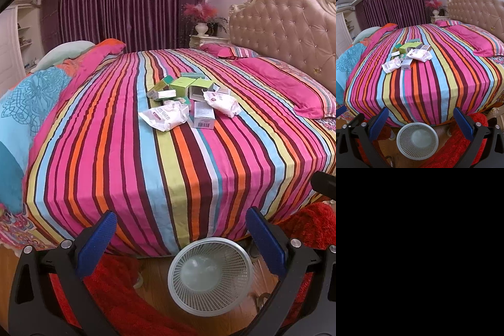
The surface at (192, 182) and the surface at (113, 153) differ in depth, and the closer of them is the surface at (192, 182).
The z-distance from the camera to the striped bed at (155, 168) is 29.1cm.
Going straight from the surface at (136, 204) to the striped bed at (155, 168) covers 7.4cm.
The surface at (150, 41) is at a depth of 204.3cm.
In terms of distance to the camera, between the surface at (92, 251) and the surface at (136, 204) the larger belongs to the surface at (136, 204).
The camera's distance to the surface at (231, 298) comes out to 33.1cm.
